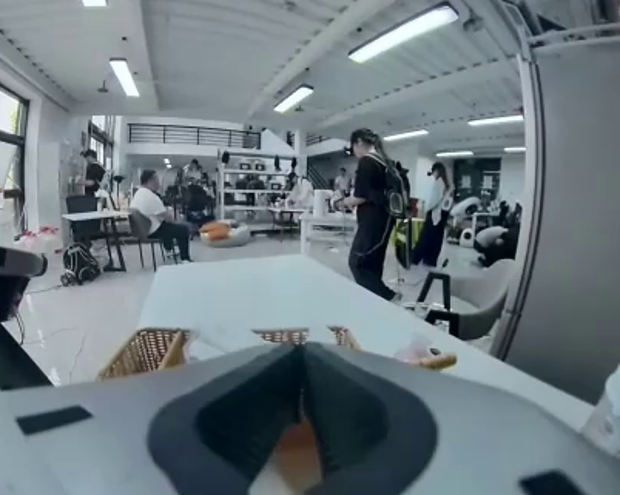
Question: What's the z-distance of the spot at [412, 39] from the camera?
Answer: About 2.00 m.

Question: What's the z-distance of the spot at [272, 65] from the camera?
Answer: About 2.76 m.

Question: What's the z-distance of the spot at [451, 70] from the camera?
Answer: About 2.53 m.

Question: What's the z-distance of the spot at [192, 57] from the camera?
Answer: About 2.34 m.

